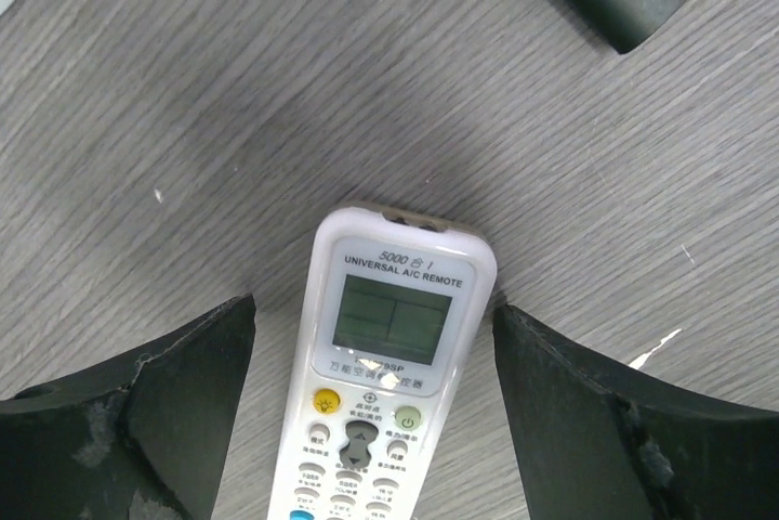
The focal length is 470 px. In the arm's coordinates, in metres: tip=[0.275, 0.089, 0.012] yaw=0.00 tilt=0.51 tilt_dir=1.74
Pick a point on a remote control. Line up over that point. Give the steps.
Remote control: pixel (403, 270)
Spot straight below the gripper: (371, 314)
Offset right in the image ~ 0.010 m
Offset up in the image ~ 0.024 m
Image right, in the arm's axes = (cos(yaw), sin(yaw)) = (cos(0.00), sin(0.00)) = (1.000, 0.000)
Image up, in the arm's axes = (-sin(yaw), cos(yaw)) = (0.000, 1.000)
Move = offset right * image right + offset up * image up = 0.010 * (1.000, 0.000) + 0.024 * (0.000, 1.000) = (0.010, 0.024) m
Goal = tip + move = (0.275, 0.089) + (0.010, 0.024) = (0.285, 0.113) m
Length of the move = sqrt(0.010**2 + 0.024**2) = 0.026 m
Lined up to begin with (within 0.02 m)? 0.026 >= 0.02, so no
